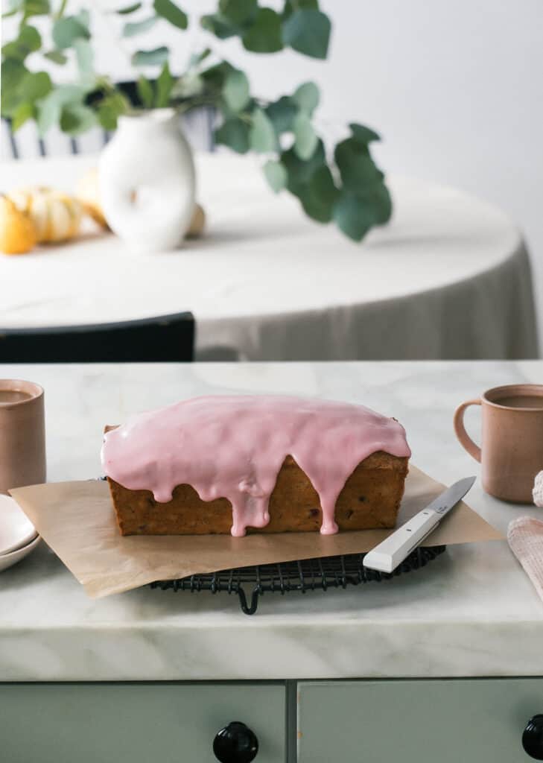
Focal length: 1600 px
Prompt: How far away from the viewer does the parchment paper sit?
Response: about 1.18 m

Prompt: In this picture, how far from the camera is the yellow gourd seen at x=50, y=212?
Response: about 2.52 m

Prompt: From the camera, how far is the pink glazed loaf cake?
Response: about 1.21 m

Prompt: Would you say the white ceramic vase lies more than 2 m from where the camera is?
Response: yes

